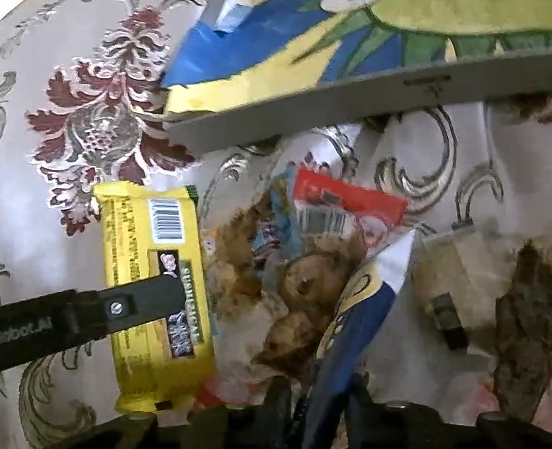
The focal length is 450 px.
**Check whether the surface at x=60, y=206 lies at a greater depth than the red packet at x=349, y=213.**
Yes

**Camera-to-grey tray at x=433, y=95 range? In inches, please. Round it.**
The grey tray at x=433, y=95 sits about 9 inches away.

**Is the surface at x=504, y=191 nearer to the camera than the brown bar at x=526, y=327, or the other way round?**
The brown bar at x=526, y=327, by the look of it.

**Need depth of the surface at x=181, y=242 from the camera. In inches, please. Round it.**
About 9 inches from the camera.

